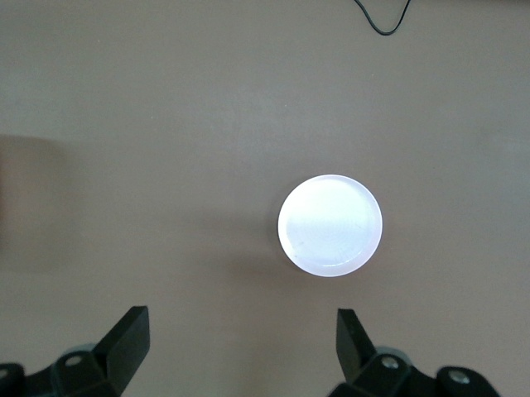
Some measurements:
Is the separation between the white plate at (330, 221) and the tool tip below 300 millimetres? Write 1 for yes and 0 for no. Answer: 0
